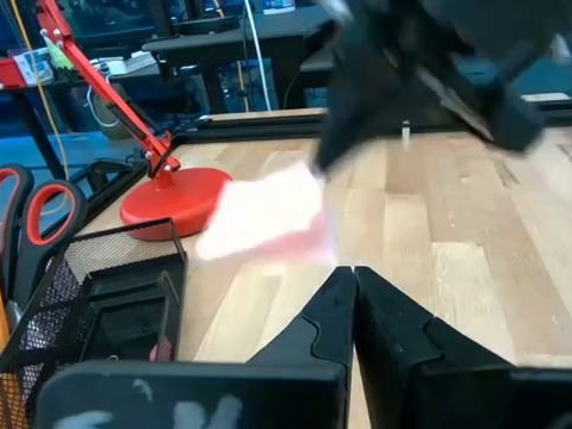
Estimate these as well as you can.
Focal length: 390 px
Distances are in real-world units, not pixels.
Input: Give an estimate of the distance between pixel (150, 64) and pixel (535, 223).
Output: Approximately 201.1 cm.
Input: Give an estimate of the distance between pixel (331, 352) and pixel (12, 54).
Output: Approximately 267.9 cm.
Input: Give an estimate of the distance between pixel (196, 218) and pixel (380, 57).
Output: Approximately 31.3 cm.
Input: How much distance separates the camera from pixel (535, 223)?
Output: Approximately 38.3 cm.
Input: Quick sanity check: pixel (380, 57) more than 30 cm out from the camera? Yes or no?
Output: No.
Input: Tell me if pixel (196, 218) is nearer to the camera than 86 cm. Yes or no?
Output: Yes.
